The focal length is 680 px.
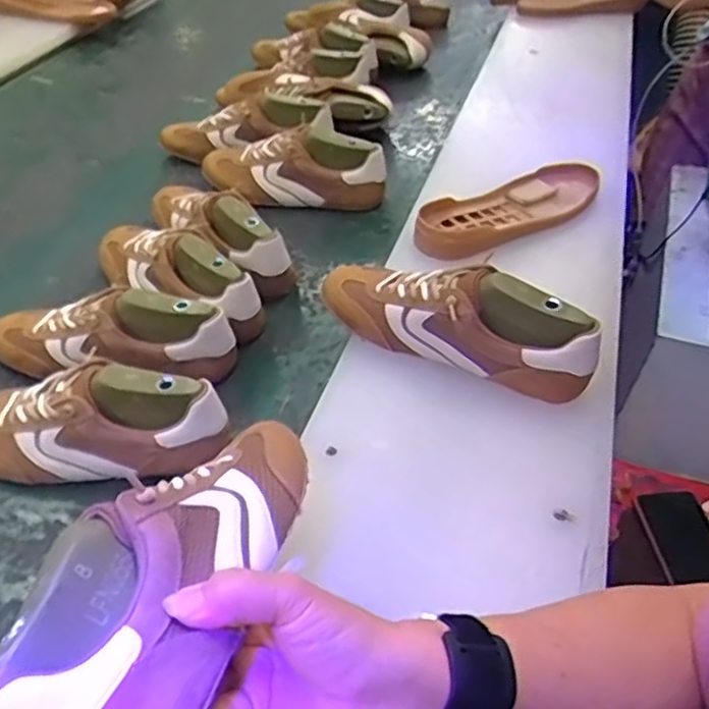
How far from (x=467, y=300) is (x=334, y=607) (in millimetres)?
304

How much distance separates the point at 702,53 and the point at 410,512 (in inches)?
41.83

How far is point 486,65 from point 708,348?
0.693m

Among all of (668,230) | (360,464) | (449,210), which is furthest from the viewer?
(668,230)

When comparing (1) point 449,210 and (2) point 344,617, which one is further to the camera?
(1) point 449,210

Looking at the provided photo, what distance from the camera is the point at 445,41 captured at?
1.461 m

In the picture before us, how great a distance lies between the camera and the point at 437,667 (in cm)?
32.3

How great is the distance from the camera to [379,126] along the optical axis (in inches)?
43.59

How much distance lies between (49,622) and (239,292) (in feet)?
1.460

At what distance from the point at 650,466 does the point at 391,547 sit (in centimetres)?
54.4

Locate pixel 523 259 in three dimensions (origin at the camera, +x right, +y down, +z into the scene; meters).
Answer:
(0.187, -0.105, 0.748)

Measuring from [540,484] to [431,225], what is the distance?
1.105ft

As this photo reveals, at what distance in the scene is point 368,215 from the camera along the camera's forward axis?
904mm

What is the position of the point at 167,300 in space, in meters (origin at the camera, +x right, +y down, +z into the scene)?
(-0.183, -0.053, 0.660)

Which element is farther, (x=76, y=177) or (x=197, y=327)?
(x=76, y=177)

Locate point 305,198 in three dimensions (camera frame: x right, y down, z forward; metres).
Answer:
(-0.068, -0.215, 0.927)

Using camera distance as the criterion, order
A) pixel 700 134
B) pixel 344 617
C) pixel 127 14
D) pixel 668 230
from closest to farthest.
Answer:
1. pixel 344 617
2. pixel 668 230
3. pixel 700 134
4. pixel 127 14

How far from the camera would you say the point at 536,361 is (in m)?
0.555

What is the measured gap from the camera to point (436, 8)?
1479 mm

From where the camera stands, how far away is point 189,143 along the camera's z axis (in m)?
1.028

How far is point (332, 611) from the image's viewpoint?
12.76 inches

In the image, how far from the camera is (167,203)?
0.878 metres

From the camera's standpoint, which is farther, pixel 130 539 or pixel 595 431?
pixel 595 431
